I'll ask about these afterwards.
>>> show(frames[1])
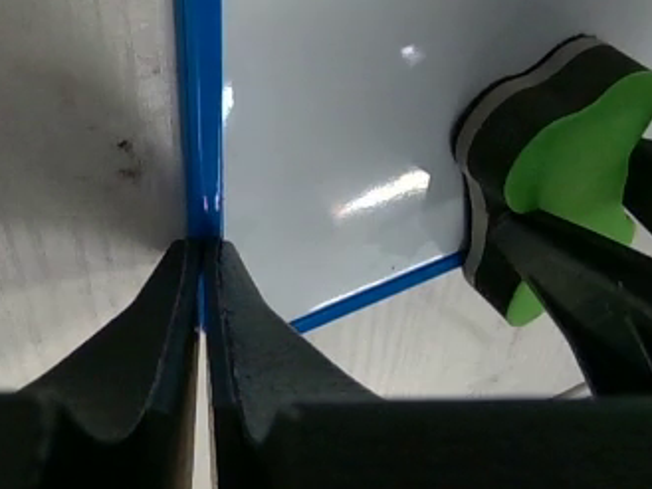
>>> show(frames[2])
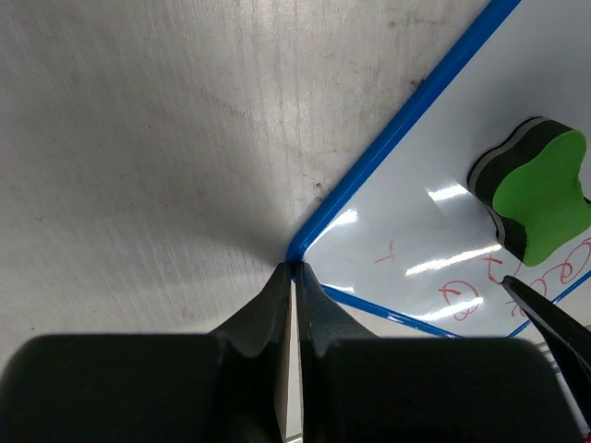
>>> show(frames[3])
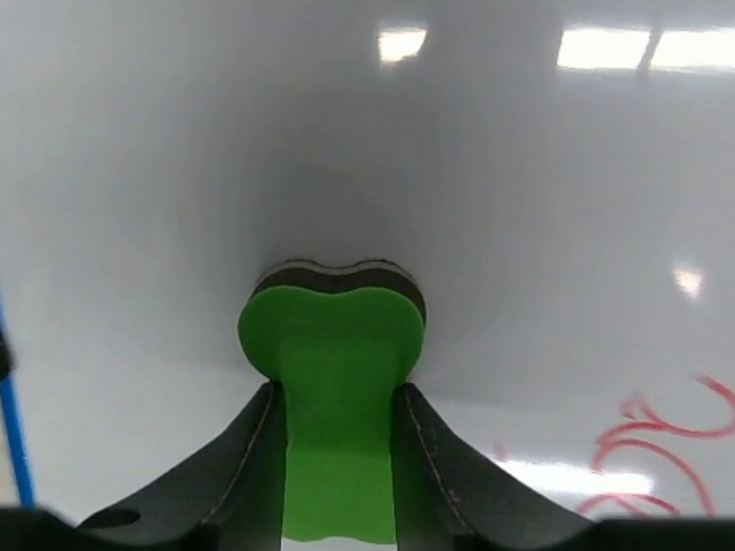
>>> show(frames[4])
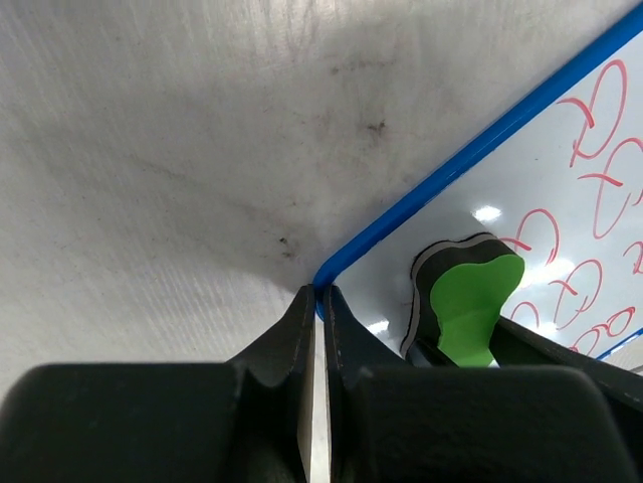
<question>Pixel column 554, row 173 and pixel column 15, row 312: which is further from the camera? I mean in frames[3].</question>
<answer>pixel column 15, row 312</answer>
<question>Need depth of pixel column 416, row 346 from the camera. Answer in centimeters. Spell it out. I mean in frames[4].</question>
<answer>seventeen centimetres</answer>
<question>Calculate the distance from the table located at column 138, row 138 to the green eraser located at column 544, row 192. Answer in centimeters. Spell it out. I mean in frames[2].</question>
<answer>fifteen centimetres</answer>
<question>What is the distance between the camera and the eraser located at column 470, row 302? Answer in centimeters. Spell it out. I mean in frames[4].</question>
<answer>sixteen centimetres</answer>
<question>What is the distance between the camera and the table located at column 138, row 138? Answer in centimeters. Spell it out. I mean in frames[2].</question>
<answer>eleven centimetres</answer>
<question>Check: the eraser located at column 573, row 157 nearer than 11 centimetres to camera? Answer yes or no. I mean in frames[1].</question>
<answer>no</answer>
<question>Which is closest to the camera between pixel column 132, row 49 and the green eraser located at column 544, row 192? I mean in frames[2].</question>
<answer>pixel column 132, row 49</answer>
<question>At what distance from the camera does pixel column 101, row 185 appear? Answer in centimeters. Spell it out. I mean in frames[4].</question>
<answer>eleven centimetres</answer>
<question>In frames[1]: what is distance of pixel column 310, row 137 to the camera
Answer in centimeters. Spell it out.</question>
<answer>fifteen centimetres</answer>
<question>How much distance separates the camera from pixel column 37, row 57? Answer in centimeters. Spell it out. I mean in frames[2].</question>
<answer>nine centimetres</answer>
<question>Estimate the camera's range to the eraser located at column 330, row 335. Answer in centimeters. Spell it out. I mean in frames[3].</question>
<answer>fourteen centimetres</answer>
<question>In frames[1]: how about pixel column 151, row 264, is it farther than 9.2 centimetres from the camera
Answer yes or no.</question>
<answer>yes</answer>
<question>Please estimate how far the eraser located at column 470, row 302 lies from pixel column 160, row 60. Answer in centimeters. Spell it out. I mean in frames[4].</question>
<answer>thirteen centimetres</answer>
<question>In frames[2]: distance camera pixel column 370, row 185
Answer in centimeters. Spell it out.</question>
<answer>fourteen centimetres</answer>
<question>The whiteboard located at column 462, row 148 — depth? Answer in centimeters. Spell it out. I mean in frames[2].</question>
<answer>fourteen centimetres</answer>
